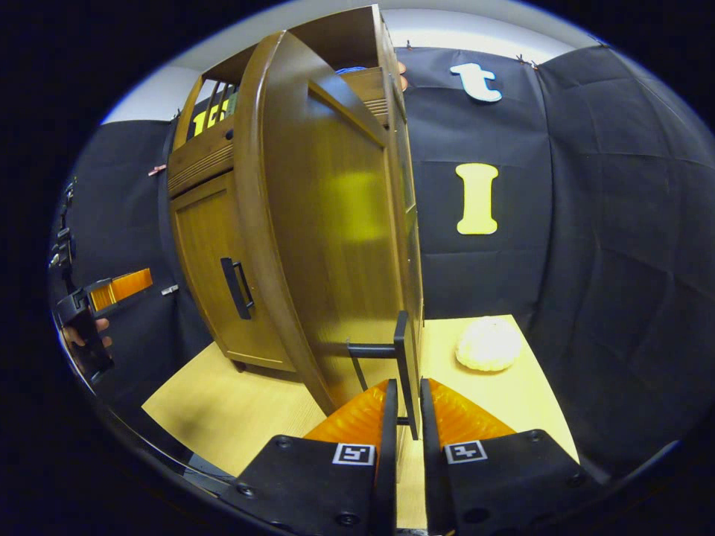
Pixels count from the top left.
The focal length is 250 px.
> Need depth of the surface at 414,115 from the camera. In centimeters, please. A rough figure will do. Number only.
71
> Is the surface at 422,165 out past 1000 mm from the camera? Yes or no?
No.
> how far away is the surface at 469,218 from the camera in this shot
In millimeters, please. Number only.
806
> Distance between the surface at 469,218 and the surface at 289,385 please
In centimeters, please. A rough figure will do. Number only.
89
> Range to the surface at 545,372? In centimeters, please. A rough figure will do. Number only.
79
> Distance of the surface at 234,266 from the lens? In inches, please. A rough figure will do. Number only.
17
